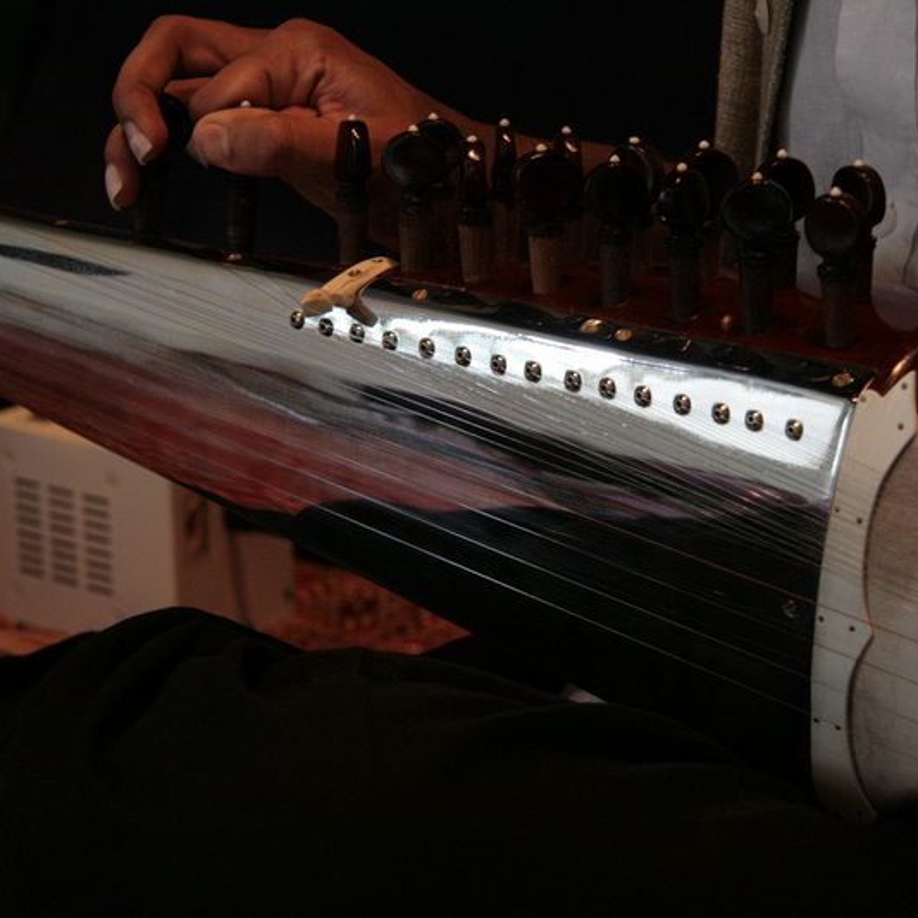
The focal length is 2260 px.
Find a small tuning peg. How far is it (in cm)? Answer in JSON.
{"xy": [841, 259], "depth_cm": 76.0}
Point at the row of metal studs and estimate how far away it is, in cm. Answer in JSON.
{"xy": [570, 376], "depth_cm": 79.8}
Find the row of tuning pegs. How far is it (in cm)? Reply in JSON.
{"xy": [591, 214], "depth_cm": 85.2}
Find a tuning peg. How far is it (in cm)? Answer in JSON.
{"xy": [756, 243], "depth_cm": 77.9}
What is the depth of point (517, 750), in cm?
73.7
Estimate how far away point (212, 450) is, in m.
0.916
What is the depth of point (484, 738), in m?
0.734
